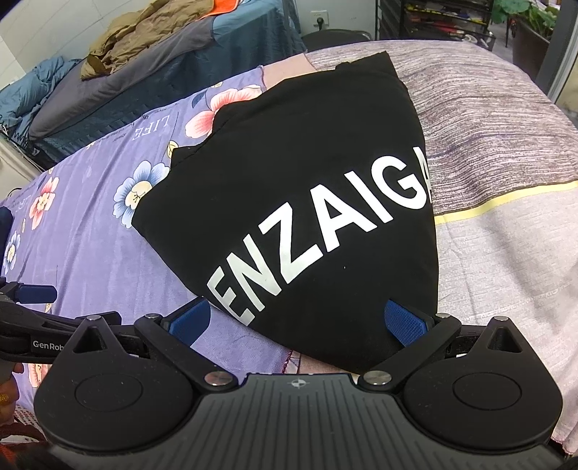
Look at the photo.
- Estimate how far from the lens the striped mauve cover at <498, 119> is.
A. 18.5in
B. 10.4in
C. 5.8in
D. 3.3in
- B
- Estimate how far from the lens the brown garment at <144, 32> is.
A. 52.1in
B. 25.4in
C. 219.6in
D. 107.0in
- B
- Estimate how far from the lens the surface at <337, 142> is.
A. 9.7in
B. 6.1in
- A
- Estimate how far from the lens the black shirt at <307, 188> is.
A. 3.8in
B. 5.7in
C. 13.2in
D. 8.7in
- D
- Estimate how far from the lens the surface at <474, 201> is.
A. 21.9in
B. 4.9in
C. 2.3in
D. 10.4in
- D
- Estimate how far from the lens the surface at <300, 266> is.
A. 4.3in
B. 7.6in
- B
